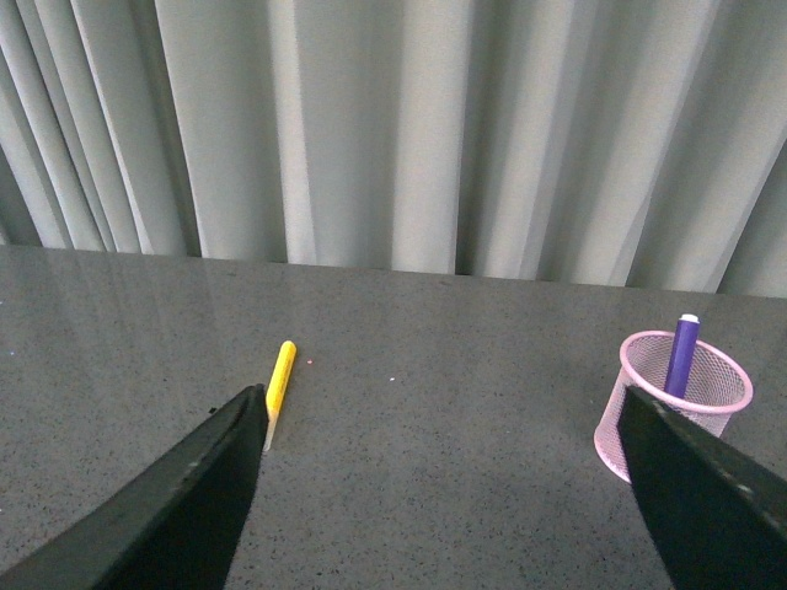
> Which way should the end effector shift to line up with the purple pen at (686, 331), left or right?
right
> Looking at the image, how far left or right of the fingertips is the yellow marker at (279, 377)?
left by 115 mm
> distance from camera to the yellow marker at (279, 377)?
about 461 mm
